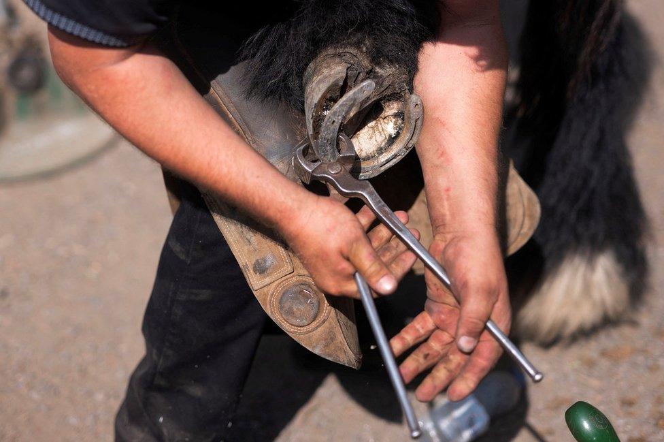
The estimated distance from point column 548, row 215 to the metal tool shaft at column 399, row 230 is 20.1 in.
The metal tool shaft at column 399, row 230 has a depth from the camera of 41.0 in.
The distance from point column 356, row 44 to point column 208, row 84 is 6.8 in.
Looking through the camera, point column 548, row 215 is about 58.6 in away.
